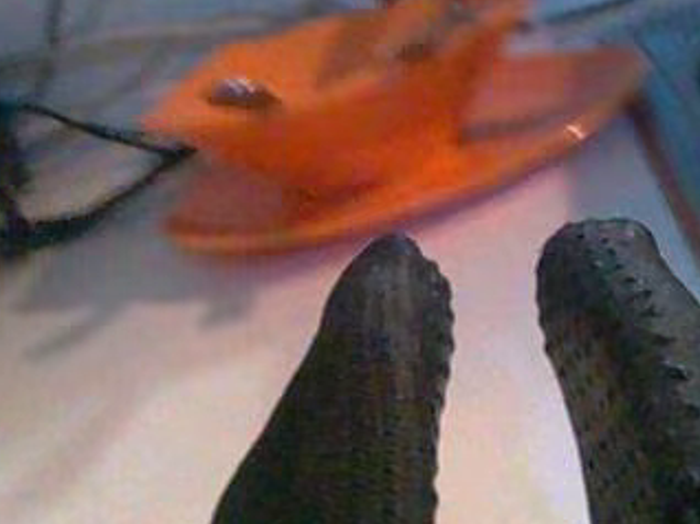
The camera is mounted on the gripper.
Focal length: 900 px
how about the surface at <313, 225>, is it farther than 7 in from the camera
yes
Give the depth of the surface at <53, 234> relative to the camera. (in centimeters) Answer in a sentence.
Looking through the camera, the surface at <53, 234> is about 49.0 cm away.
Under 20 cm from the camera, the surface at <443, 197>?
no
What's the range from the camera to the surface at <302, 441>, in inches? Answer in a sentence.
From the lens, the surface at <302, 441> is about 2.8 in away.
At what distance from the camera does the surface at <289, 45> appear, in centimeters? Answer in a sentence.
Along the camera's viewing axis, the surface at <289, 45> is 48.0 cm out.
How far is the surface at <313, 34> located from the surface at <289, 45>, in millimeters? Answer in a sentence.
The Euclidean distance from the surface at <313, 34> to the surface at <289, 45> measures 14 mm.
